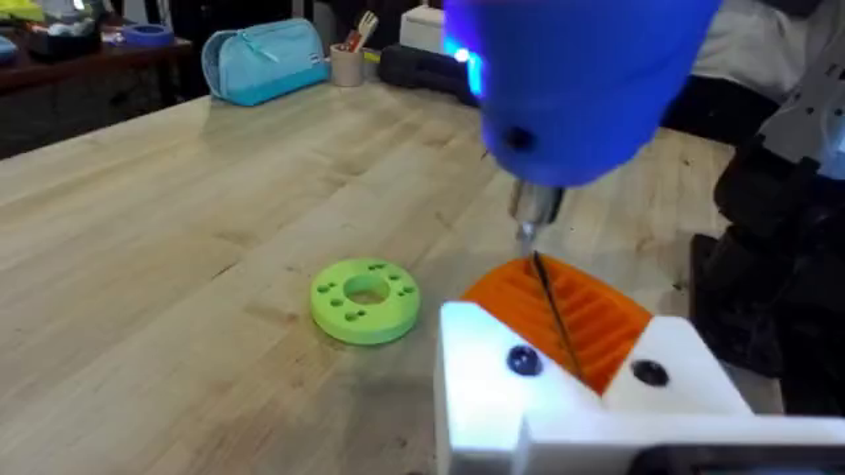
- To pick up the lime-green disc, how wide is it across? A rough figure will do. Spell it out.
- nine centimetres
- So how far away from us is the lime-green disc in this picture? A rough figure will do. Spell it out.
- forty-two centimetres
